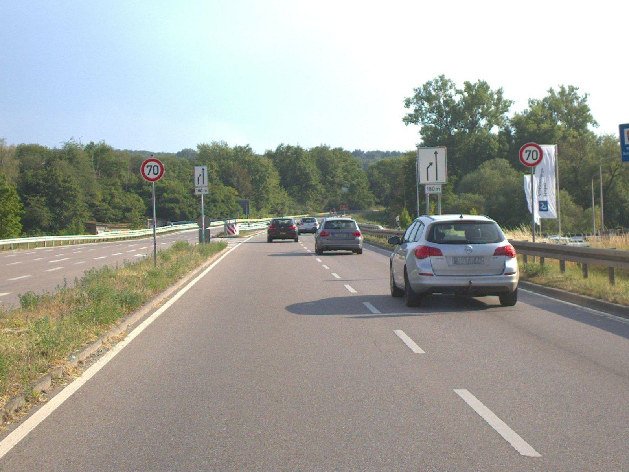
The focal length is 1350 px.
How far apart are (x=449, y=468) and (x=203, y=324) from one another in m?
11.1

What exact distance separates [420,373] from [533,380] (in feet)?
3.80

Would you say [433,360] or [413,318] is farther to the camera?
[413,318]

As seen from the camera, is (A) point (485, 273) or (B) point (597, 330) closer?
(B) point (597, 330)

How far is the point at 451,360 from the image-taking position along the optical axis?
1429cm

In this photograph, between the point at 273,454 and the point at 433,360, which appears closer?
the point at 273,454

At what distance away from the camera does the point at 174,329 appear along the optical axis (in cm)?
1816

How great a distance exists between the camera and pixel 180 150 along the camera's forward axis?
113ft

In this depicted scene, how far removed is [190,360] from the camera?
1426 cm

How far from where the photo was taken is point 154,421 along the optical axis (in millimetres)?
10063

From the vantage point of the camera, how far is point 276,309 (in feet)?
71.6

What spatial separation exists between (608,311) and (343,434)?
39.9ft

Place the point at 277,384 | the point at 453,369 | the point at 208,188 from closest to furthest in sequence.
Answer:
the point at 277,384 → the point at 453,369 → the point at 208,188

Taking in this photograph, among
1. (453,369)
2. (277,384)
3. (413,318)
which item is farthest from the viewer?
(413,318)

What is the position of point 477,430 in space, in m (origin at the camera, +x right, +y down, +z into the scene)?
(1.15, 1.37, 9.55)

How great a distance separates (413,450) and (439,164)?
166 feet

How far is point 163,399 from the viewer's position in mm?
11181

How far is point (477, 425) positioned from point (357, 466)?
76.4 inches

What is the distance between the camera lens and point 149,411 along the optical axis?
10454 millimetres

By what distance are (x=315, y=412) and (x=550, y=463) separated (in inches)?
107

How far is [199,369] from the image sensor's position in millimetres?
13385

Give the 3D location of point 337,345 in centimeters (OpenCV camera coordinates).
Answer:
(27, 128, 1586)

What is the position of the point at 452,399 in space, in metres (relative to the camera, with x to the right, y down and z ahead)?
(1.15, 1.35, 11.25)
